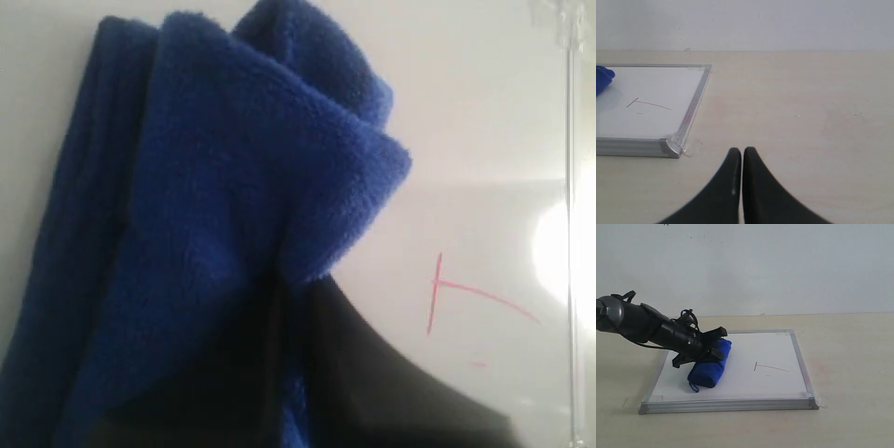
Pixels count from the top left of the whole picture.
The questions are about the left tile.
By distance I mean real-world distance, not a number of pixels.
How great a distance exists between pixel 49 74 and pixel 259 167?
0.196 feet

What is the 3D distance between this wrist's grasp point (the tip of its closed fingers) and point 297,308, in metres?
0.015

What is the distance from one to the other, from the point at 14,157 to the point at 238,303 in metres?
0.065

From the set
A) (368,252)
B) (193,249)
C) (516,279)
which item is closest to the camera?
(193,249)

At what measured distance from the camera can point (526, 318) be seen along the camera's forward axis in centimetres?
25.6

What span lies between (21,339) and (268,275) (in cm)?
5.8

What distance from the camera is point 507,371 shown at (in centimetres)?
24.3

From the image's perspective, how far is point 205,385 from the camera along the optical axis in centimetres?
6.4

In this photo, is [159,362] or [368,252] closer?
[159,362]

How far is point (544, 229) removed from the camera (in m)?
0.273

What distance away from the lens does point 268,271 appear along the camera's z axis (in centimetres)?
10.9

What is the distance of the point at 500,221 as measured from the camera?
0.800ft

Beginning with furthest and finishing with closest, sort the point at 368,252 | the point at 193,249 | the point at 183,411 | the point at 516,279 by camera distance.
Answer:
1. the point at 516,279
2. the point at 368,252
3. the point at 193,249
4. the point at 183,411

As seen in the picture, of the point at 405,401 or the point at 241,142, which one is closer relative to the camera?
the point at 405,401

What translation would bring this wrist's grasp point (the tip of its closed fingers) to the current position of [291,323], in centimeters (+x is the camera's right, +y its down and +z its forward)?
(-0.3, -0.4, -1.4)

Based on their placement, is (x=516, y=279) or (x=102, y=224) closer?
(x=102, y=224)

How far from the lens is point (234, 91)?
103 millimetres

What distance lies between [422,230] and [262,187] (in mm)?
119

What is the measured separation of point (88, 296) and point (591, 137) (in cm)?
33.3

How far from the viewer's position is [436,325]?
0.685 ft

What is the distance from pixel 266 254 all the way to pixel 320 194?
0.77 inches

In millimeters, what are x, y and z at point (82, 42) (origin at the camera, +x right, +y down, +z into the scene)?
(-56, -42, 121)

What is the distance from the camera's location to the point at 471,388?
22.3 cm

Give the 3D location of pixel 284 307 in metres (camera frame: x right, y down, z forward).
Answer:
(-0.003, 0.024, 0.104)

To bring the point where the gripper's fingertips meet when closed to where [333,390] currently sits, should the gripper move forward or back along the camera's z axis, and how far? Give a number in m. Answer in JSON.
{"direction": "back", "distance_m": 0.054}

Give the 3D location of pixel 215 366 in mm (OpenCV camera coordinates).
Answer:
(-12, 25, 70)

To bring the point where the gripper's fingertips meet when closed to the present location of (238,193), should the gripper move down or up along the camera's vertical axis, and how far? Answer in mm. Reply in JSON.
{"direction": "up", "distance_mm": 34}
